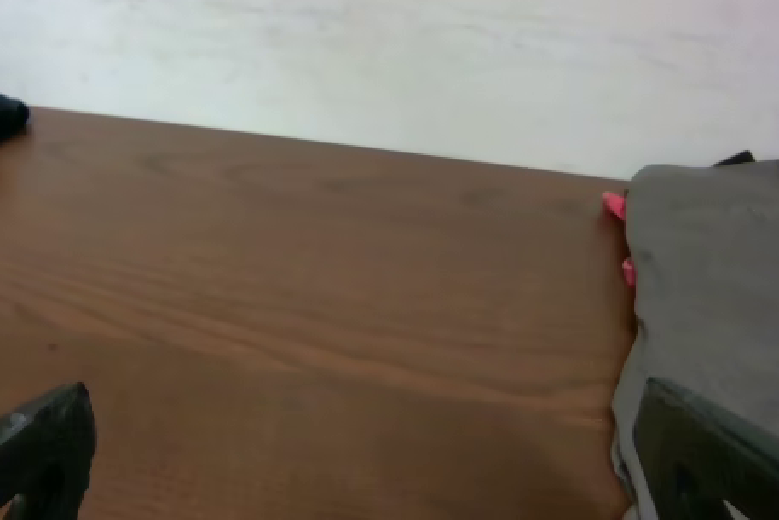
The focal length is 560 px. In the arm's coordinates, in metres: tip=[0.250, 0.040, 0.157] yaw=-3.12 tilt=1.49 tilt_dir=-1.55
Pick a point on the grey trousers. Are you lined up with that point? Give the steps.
Grey trousers: pixel (774, 312)
Going straight down, the gripper lands: below the image
Gap right in the image ≈ 0.272 m
Gap up in the image ≈ 0.218 m
Image right, in the arm's axes = (cos(yaw), sin(yaw)) = (cos(-3.12), sin(-3.12)) = (-1.000, -0.022)
Image up, in the arm's axes = (-sin(yaw), cos(yaw)) = (0.022, -1.000)
Move = gap right * image right + gap up * image up = 0.272 * (-1.000, -0.022) + 0.218 * (0.022, -1.000) = (-0.267, -0.224) m
New position = tip + move = (0.250, 0.040) + (-0.267, -0.224) = (-0.017, -0.184) m
Distance to move = sqrt((-0.267)^2 + (-0.224)^2) = 0.349 m
Lined up (within 0.02 m)? 0.349 >= 0.02, so no
